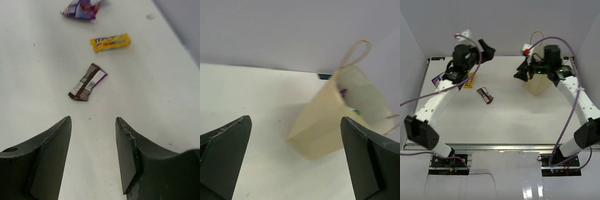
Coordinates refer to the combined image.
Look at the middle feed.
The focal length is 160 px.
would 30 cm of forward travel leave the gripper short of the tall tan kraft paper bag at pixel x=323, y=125 no
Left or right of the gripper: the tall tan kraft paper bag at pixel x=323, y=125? right
